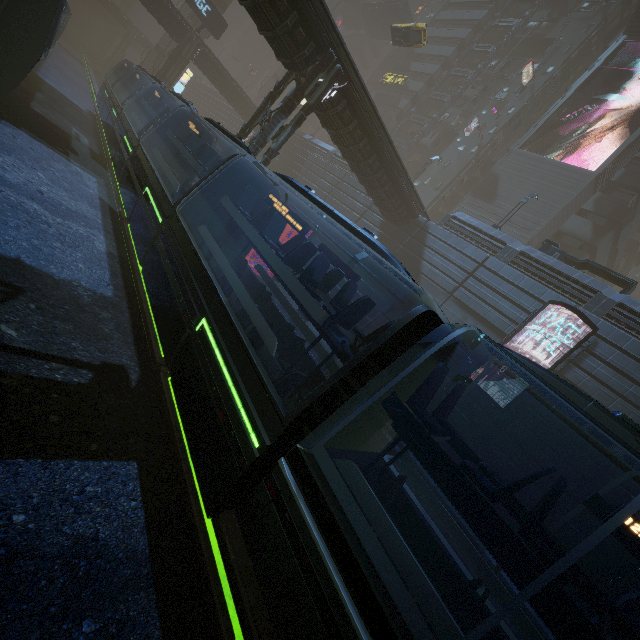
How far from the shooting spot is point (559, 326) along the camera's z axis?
1809 cm

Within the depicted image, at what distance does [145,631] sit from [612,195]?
148ft

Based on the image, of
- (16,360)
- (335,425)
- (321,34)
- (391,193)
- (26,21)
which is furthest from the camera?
(391,193)

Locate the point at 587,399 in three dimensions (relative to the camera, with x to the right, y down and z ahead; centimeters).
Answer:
(315, 94, 377)

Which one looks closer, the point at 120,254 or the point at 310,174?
the point at 120,254

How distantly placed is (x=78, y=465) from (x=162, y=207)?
8065 millimetres

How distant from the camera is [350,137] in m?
19.8

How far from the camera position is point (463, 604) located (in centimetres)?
482

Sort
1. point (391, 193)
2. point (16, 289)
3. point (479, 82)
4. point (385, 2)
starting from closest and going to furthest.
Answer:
point (16, 289)
point (391, 193)
point (479, 82)
point (385, 2)

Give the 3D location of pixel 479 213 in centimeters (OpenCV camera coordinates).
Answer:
(1768, -1180, 3547)

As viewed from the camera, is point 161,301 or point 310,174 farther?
point 310,174

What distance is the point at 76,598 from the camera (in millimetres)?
4164

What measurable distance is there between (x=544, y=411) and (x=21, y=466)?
68.7ft

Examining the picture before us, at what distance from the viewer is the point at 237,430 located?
203 inches

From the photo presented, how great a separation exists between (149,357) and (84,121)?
90.5 feet

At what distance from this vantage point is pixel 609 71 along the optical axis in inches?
1417

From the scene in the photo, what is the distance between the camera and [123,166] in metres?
15.4

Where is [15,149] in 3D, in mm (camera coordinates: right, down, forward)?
(-12236, -6852, 12859)

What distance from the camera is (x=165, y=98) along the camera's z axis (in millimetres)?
20781

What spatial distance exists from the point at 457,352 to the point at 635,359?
8.32m

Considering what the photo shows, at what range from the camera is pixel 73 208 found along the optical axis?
12578 mm

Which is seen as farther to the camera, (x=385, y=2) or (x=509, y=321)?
(x=385, y=2)

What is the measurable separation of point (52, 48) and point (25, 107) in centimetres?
4650
